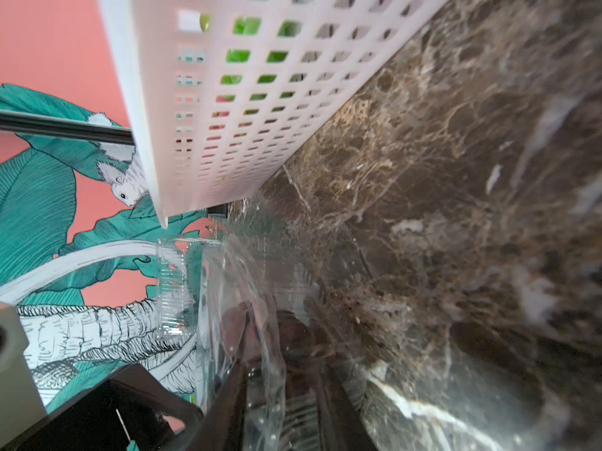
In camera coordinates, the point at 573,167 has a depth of 7.3 centimetres.
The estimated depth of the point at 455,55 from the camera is 9.9 centimetres.
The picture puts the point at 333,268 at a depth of 16.6 centimetres.
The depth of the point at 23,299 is 53.4 centimetres.
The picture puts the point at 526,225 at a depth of 8.1 centimetres.
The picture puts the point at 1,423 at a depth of 11.4 centimetres.
